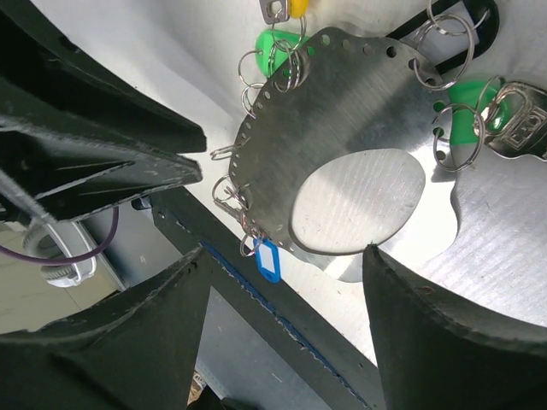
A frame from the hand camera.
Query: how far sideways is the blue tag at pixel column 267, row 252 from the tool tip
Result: Left by 1.6 centimetres
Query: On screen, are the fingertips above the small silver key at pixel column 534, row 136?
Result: No
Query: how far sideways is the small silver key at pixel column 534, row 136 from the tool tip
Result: Right by 8.2 centimetres
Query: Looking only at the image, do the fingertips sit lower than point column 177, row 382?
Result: No
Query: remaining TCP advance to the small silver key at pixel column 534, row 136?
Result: About 1.4 centimetres
